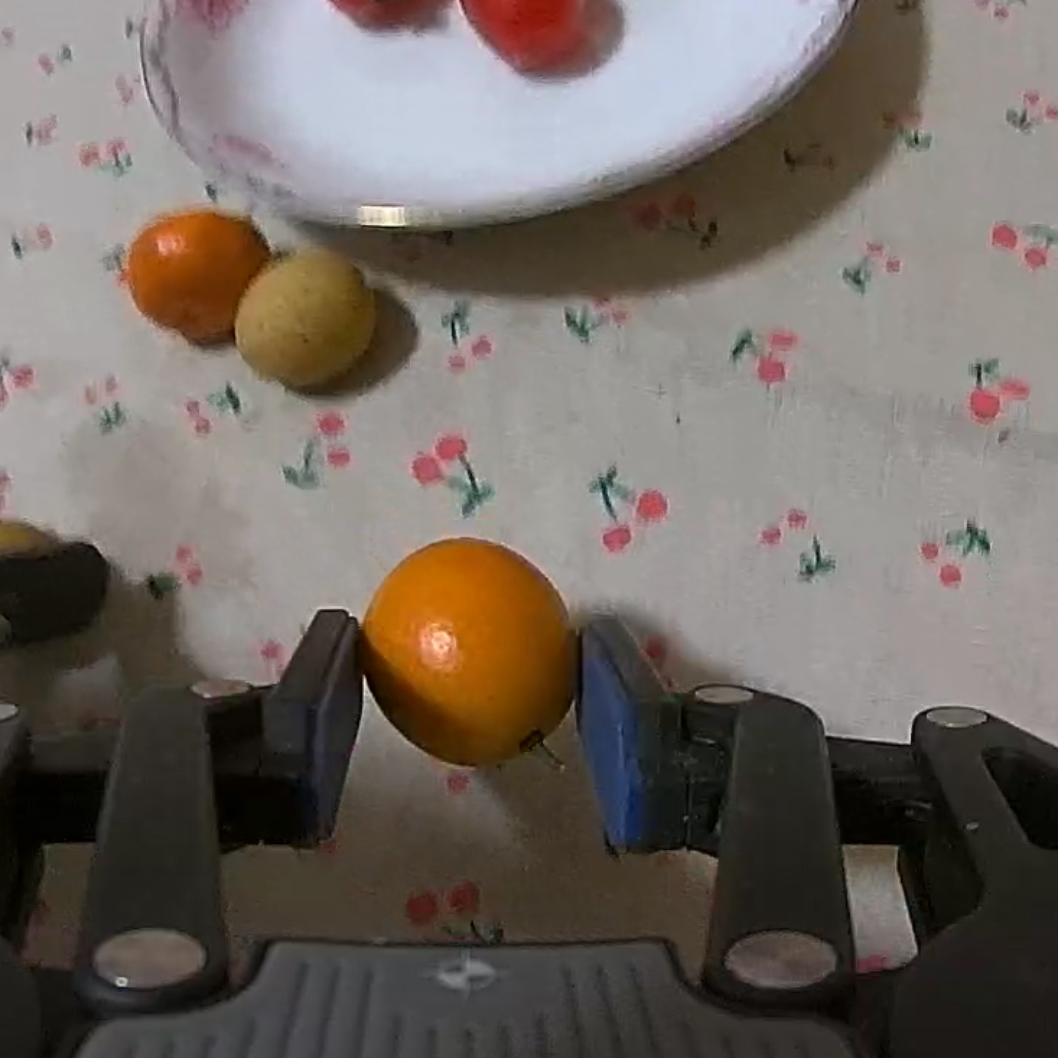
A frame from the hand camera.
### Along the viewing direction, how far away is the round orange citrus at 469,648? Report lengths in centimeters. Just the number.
13.6

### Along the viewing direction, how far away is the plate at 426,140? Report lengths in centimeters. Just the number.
26.0

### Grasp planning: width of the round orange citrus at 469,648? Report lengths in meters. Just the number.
0.029

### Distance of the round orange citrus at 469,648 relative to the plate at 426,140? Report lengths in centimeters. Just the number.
15.6

